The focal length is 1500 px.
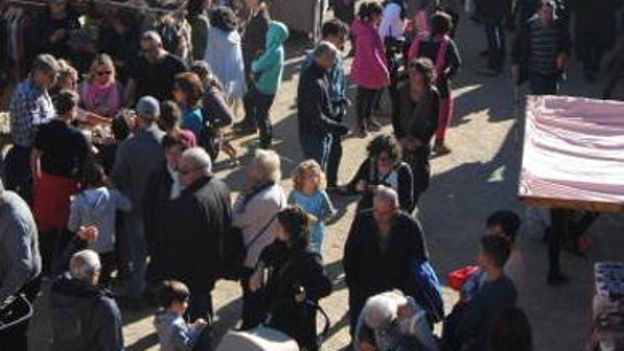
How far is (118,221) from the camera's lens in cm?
893

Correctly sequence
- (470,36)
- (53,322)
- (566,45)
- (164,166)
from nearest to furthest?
(53,322), (164,166), (566,45), (470,36)

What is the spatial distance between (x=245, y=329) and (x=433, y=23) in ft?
14.4

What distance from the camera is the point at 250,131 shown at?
40.3 feet

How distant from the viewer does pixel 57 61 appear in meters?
9.49

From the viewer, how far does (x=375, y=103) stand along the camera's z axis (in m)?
12.6

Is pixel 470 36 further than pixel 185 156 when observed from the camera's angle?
Yes

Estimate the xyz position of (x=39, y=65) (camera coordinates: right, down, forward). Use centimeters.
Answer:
(-172, -69, 933)

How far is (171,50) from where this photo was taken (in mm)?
11110

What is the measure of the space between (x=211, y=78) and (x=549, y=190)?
347 centimetres

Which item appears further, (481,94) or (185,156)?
(481,94)

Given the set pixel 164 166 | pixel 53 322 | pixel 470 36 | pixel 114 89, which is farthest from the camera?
pixel 470 36

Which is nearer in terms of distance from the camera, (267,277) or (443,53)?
(267,277)

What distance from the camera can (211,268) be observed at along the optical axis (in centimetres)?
801

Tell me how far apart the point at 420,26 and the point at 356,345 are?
5.61 m

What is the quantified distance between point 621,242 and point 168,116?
3.60 meters

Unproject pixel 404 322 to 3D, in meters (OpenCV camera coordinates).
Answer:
(0.43, 0.68, 7.04)

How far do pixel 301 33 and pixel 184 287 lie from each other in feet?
25.6

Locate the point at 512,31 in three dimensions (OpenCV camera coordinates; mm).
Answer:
(2122, -1531, 16015)

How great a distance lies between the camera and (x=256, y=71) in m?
11.6

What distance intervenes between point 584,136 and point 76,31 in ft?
15.9

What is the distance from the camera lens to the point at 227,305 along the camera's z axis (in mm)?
9128

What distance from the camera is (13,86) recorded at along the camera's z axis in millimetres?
11934
